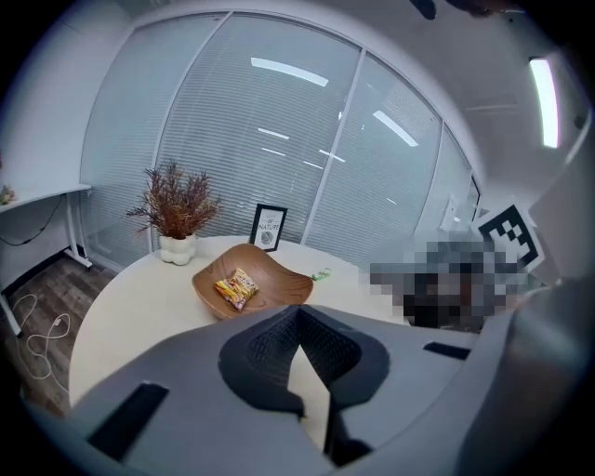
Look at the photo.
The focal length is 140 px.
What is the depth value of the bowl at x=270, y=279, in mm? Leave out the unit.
372
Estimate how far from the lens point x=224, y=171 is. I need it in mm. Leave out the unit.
721
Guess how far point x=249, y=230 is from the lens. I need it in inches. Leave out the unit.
34.1
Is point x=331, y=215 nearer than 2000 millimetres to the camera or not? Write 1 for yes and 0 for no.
1
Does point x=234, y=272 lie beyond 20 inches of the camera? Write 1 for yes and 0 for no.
0
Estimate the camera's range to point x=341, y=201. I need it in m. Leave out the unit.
0.904
